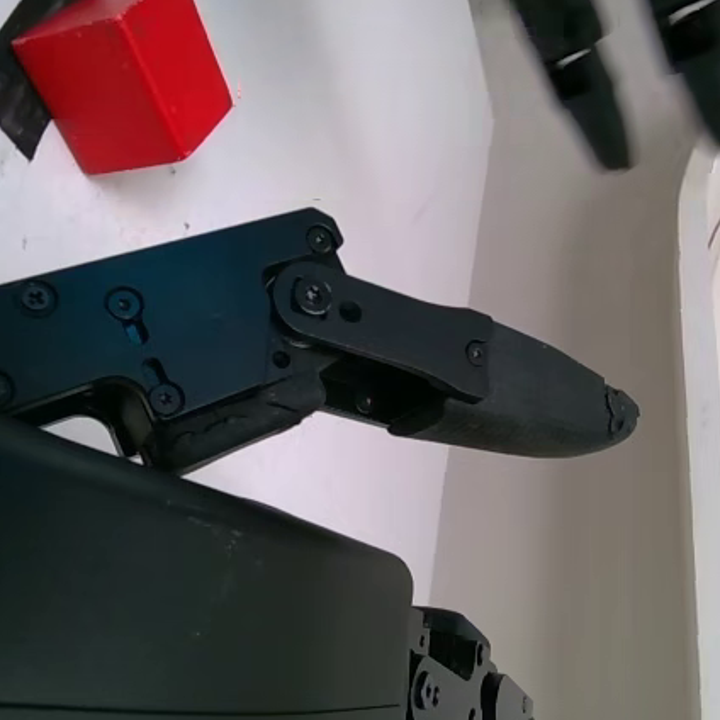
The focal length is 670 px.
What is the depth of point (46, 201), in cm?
23.2
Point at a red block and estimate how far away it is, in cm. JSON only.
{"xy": [121, 67], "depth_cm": 21.0}
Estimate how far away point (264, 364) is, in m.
0.086
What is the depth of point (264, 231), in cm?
9.0
